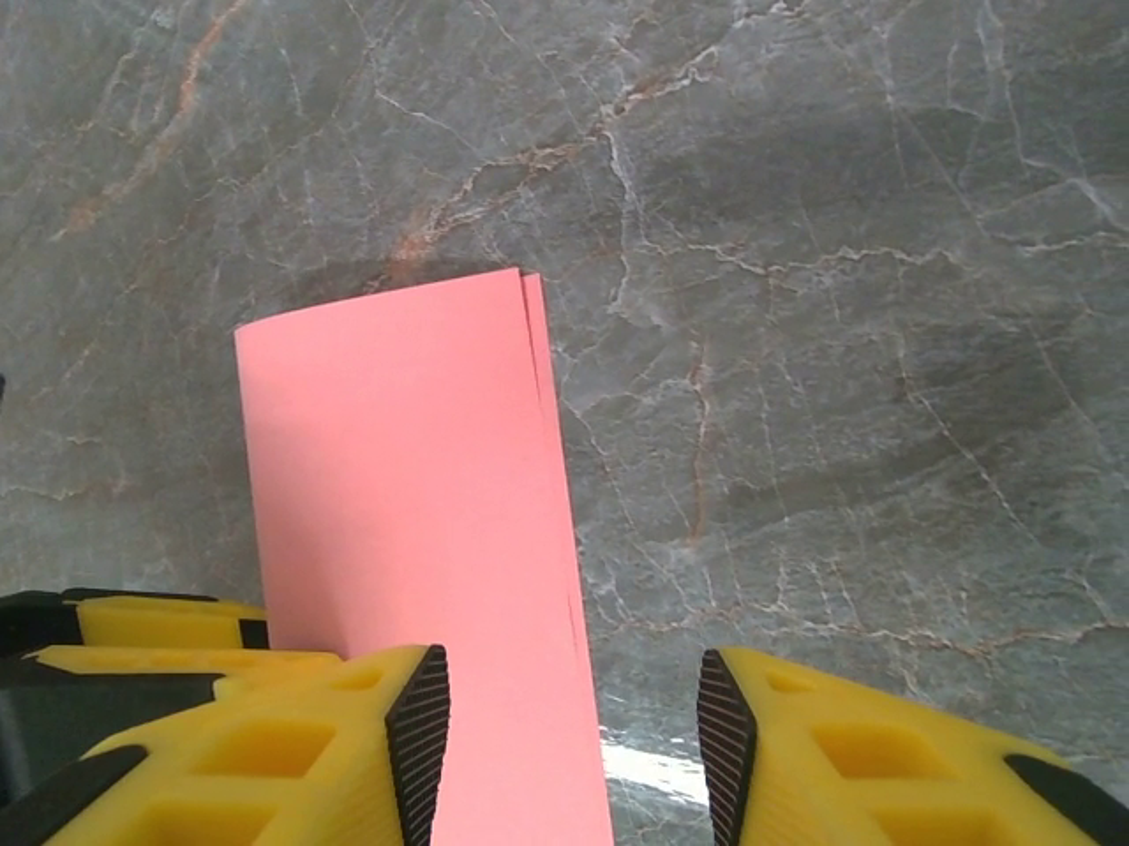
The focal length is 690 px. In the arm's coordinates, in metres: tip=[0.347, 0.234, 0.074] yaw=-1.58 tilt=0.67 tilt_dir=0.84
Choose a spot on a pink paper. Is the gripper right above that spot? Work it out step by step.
Pink paper: pixel (413, 520)
Going straight down, the gripper lands at: (716, 580)
Offset right in the picture ≈ -0.077 m
Offset up in the picture ≈ 0.006 m
Picture right, in the arm's axes = (cos(yaw), sin(yaw)) = (cos(-1.58), sin(-1.58)) = (-0.009, -1.000)
Picture up, in the arm's axes = (-sin(yaw), cos(yaw)) = (1.000, -0.009)
Move = offset right × picture right + offset up × picture up = -0.077 × (-0.009, -1.000) + 0.006 × (1.000, -0.009) = (0.007, 0.077) m
New position = tip + move = (0.347, 0.234) + (0.007, 0.077) = (0.354, 0.311) m
Distance to move = √(0.007² + 0.077²) = 0.077 m
Lined up (within 0.02 m)? 0.077 ≥ 0.02, so no
